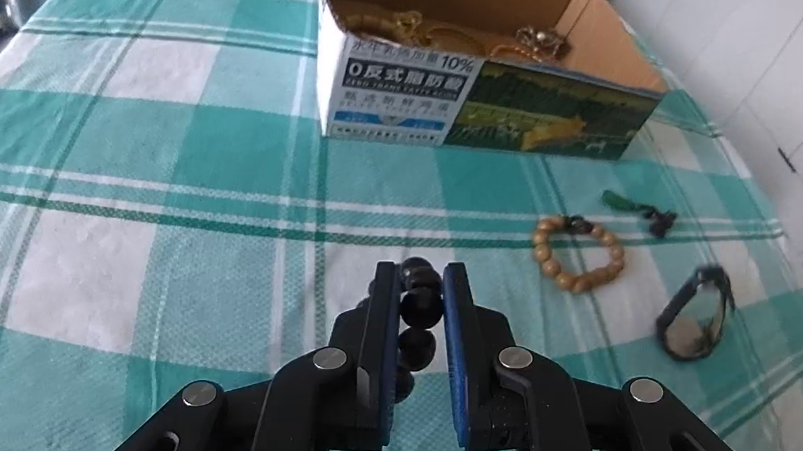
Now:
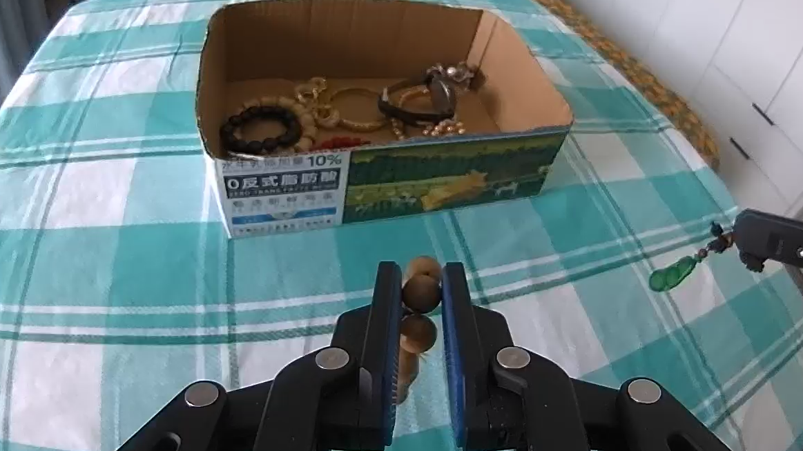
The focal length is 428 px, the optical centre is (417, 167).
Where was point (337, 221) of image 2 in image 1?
[439, 140]
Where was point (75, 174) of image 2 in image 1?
[147, 50]
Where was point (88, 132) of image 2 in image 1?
[164, 15]
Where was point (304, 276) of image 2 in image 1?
[404, 187]
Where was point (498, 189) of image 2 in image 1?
[589, 143]
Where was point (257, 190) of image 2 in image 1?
[377, 83]
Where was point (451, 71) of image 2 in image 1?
[540, 36]
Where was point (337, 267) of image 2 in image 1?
[438, 185]
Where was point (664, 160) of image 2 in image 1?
[717, 162]
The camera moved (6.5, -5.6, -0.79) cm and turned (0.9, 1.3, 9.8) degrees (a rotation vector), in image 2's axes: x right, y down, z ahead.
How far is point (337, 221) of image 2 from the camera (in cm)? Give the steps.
In image 1: (439, 140)
Lens distortion: small
With the camera's turn undone = (439, 140) rotated by (-0.9, -1.3, -9.8) degrees = (425, 144)
Parallax in x = 425 - 337 = 88 px
Pixels from centre = 425 - 417 = 8 px
Depth = (focal length * move right - pixels from centre * move ahead) / parallax = (428 * 6.5 - 8 * (-0.79)) / 88 = (2782 - (-6.32)) / 88 = 2788.32 / 88 = 31.7 cm
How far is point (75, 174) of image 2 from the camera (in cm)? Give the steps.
In image 1: (147, 50)
Lens distortion: too large to triangulate
Depth by eye: about 28.3 cm
